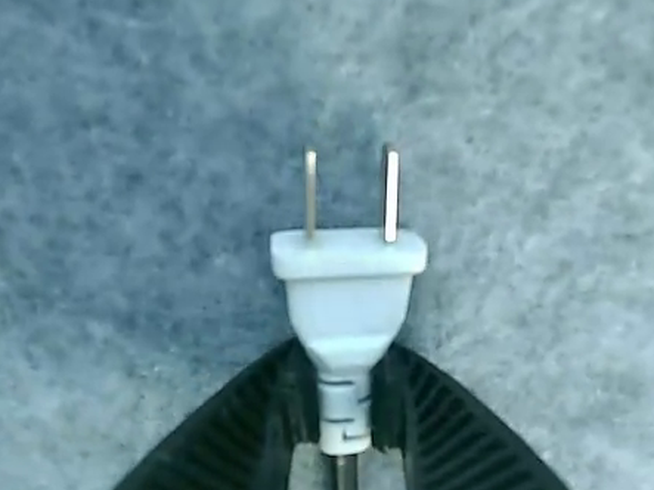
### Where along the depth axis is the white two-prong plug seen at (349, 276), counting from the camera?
~123 mm

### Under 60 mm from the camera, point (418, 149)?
Nope

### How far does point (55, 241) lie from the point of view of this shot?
~141 mm

